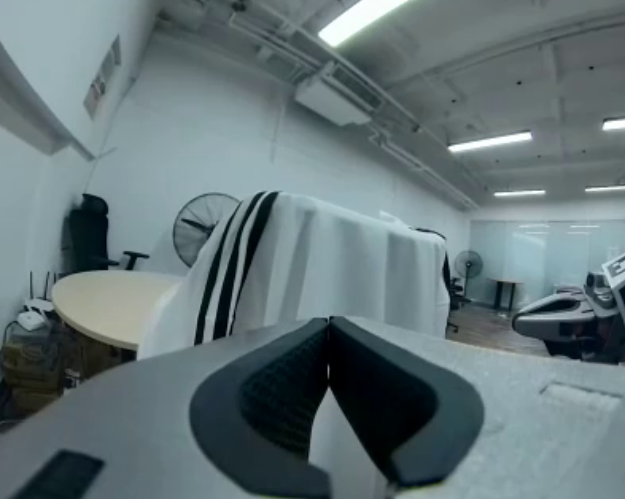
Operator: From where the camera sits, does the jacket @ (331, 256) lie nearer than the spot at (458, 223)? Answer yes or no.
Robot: Yes.
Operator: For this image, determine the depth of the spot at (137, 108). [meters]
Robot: Close to 1.840 m.
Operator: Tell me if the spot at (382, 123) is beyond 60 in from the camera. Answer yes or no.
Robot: Yes.
